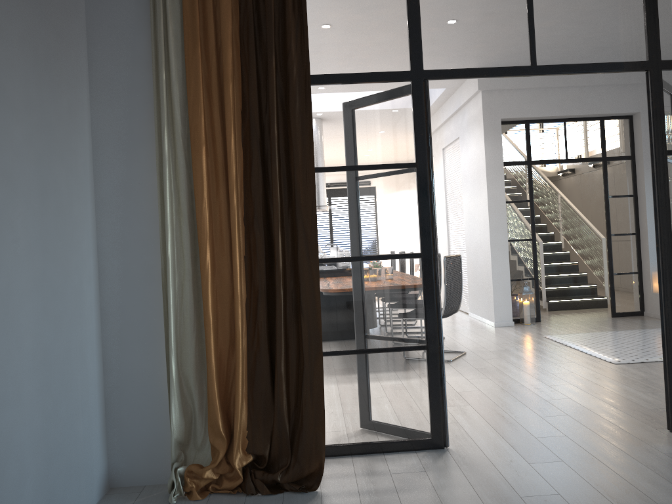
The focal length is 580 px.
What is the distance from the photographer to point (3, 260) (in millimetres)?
2086

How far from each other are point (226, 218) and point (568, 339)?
467 centimetres

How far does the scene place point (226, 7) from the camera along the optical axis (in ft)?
9.73

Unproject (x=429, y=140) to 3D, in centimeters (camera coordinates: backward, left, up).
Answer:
(-329, -53, 55)

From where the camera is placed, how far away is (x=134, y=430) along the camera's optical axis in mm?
3002

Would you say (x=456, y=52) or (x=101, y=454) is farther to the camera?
(x=456, y=52)

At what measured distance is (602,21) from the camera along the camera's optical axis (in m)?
3.37

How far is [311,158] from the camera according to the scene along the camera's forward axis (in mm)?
2891

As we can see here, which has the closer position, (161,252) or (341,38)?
(161,252)

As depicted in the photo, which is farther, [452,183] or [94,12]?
[452,183]

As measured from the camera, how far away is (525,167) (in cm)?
779

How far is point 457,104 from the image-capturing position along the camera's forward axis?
859cm

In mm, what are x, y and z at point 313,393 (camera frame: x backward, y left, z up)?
(-2823, 110, -760)

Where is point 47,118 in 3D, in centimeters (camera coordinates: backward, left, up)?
(-251, 124, 51)

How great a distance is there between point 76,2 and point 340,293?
2028 mm

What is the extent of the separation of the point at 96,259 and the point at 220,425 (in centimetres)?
106

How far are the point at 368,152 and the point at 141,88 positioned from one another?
1.26m

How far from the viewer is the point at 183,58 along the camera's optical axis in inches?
118

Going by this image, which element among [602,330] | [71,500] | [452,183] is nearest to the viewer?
[71,500]

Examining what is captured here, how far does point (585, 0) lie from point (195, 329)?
2.87m

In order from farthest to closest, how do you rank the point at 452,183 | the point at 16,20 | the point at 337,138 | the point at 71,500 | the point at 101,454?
the point at 452,183, the point at 337,138, the point at 101,454, the point at 71,500, the point at 16,20

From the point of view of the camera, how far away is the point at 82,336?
276cm

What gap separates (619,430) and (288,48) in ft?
9.42
